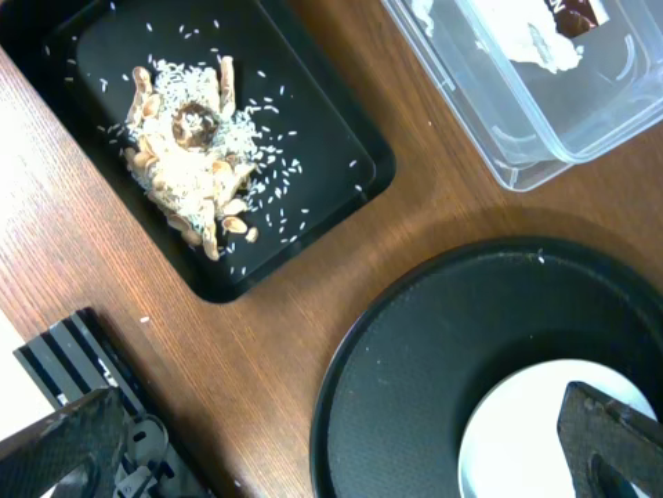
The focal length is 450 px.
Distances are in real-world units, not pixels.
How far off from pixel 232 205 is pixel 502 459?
13.05 inches

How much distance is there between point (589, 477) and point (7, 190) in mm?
438

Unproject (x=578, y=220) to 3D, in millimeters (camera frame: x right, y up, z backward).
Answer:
(223, 26, -396)

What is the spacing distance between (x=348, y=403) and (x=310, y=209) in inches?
6.81

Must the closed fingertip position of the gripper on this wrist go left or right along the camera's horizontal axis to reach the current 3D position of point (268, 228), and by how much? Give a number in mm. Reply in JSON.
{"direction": "left", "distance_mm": 55}

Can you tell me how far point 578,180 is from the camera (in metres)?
0.394

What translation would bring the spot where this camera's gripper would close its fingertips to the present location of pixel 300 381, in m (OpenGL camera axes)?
(-0.029, -0.082, -0.299)

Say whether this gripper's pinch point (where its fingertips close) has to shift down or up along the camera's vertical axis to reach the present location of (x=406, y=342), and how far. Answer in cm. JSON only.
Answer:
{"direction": "down", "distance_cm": 4.8}

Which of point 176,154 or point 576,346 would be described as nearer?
point 176,154

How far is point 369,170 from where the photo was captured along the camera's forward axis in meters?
0.382

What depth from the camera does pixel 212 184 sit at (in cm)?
37.2

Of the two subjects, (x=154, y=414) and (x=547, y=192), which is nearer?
(x=154, y=414)

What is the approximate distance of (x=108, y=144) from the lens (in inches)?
14.64

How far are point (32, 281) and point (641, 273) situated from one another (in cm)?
53.6

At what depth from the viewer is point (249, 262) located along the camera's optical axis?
1.257 ft

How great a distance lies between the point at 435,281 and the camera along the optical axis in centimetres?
39.1

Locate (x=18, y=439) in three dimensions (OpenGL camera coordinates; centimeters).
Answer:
(-5.0, -3.0, -7.2)

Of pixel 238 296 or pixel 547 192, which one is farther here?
pixel 547 192

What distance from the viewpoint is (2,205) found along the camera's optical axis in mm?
375

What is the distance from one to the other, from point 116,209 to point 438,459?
1.169 feet

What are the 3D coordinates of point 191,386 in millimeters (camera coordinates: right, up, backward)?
(-121, -119, -390)

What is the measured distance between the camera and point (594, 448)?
8.1 centimetres

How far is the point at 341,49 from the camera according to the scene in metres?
0.379

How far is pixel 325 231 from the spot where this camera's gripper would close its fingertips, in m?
0.280

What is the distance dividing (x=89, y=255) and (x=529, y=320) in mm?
386
